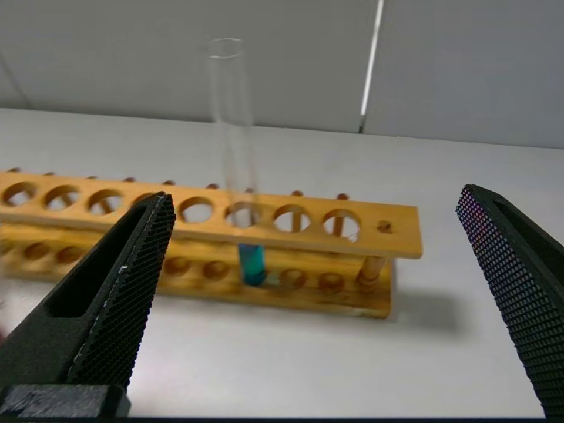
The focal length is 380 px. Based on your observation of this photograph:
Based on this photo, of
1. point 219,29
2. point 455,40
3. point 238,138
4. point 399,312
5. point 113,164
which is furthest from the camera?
point 113,164

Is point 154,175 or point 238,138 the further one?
point 154,175

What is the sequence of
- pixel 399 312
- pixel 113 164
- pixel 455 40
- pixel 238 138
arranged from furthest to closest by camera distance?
pixel 113 164 → pixel 455 40 → pixel 399 312 → pixel 238 138

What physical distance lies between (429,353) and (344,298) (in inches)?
2.69

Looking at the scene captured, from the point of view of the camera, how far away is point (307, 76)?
380 mm

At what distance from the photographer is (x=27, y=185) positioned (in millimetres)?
253

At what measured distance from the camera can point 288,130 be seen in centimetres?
42.4

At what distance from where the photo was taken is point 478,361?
256 millimetres

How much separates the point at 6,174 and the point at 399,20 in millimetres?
325

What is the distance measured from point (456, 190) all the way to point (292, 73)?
0.195 m

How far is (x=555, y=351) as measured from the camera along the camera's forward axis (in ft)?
0.256

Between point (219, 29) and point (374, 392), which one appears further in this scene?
point (219, 29)

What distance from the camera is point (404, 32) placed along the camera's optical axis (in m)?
0.333

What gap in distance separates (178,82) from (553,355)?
0.407 m

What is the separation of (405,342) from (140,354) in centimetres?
18.4

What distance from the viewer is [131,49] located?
1.274 feet

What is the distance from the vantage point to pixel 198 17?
35.3 cm

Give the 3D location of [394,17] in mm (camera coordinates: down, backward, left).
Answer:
(-166, -325, -96)

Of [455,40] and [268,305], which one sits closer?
[268,305]

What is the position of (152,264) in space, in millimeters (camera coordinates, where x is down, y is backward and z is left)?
(15, -105, 36)

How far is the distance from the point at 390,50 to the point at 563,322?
0.321m

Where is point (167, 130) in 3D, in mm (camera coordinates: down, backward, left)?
(-90, -427, 127)

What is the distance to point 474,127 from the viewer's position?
39.2 cm
